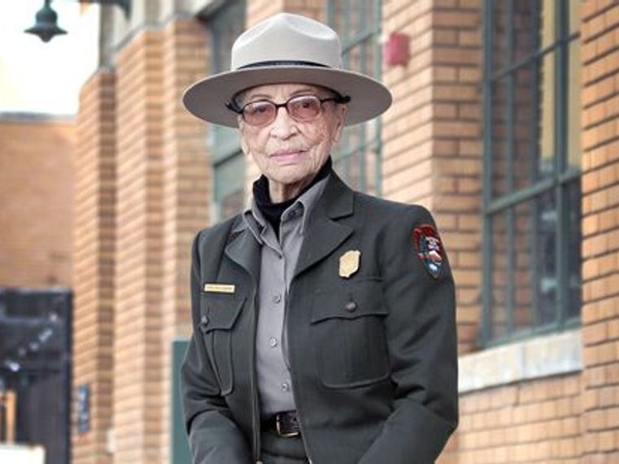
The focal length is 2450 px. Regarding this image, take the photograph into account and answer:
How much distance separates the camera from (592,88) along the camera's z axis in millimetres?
8584

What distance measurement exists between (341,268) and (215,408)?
1.37 feet

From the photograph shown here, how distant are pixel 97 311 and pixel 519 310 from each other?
7.57 metres

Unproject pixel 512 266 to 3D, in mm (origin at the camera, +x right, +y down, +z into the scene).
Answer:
(859, 148, 10349)

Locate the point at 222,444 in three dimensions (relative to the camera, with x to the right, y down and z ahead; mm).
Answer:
(-174, 424, 4890)

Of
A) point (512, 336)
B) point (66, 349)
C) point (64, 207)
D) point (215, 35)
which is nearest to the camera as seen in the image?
point (512, 336)

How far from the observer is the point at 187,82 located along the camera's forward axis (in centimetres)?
1507

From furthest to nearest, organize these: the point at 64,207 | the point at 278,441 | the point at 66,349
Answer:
the point at 64,207
the point at 66,349
the point at 278,441

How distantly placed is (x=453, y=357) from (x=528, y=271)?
5412 mm

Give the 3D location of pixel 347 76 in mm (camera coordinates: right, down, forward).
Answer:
(77, -314, 4950)

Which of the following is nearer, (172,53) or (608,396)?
(608,396)

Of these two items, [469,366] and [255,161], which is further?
[469,366]

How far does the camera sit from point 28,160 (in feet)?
96.7

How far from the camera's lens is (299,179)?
496cm

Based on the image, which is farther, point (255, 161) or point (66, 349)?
point (66, 349)

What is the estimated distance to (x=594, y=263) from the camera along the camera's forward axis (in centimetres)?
849

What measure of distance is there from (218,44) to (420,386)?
10.5 metres

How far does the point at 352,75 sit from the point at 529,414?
4815mm

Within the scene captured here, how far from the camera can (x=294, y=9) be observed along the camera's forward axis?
41.9 ft

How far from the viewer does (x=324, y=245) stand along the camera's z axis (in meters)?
4.88

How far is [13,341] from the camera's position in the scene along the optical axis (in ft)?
76.7

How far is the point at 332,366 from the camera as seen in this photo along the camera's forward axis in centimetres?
475

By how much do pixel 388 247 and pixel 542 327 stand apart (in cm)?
511
